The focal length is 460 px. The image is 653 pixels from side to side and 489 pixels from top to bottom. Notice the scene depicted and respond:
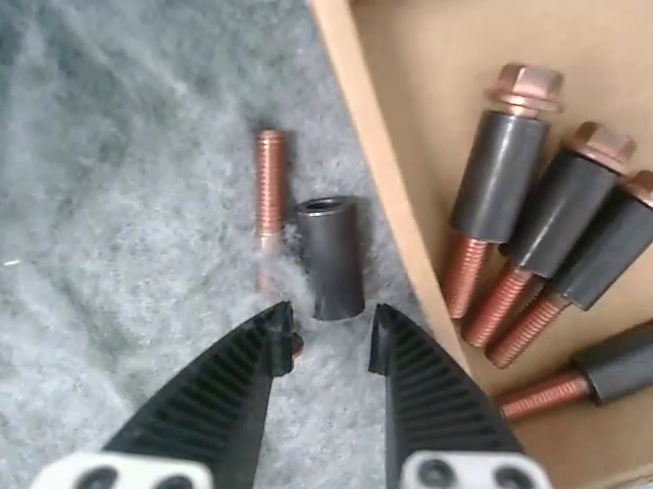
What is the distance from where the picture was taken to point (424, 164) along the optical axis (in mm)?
147

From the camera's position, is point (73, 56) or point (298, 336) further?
point (298, 336)

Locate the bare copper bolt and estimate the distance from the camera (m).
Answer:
[269,193], 0.137 m

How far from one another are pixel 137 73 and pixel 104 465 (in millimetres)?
103

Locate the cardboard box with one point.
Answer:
[359, 123]

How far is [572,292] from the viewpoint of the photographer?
14.4cm

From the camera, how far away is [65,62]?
0.127 metres

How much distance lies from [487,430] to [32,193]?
0.137m

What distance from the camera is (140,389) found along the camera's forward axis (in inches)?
6.20

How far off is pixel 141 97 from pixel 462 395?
0.116 meters

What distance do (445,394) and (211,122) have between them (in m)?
0.099

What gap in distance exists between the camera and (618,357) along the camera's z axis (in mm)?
157

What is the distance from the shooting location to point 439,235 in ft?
0.506

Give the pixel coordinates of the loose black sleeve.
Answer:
(331,254)

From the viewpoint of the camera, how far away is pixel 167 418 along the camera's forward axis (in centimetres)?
8.7

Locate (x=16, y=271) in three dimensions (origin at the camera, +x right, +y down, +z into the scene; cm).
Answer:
(-9.8, 0.8, 14.1)

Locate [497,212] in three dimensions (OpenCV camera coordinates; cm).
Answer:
(4.6, -0.9, 13.1)

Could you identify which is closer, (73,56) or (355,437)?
(73,56)

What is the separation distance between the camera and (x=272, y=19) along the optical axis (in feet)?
0.430
